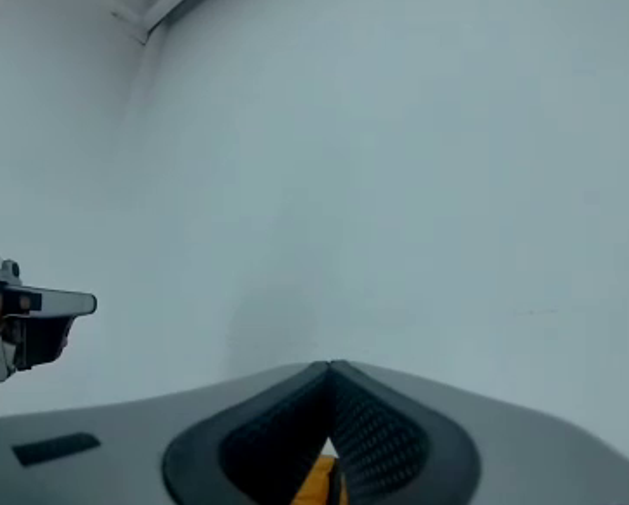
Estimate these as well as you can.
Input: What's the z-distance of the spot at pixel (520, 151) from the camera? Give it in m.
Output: 0.429
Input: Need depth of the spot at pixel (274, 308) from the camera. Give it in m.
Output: 0.692
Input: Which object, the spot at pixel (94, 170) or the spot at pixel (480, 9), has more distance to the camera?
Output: spot at pixel (94, 170)
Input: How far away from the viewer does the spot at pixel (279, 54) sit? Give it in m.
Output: 0.761
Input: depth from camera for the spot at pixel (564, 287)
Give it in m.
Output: 0.379
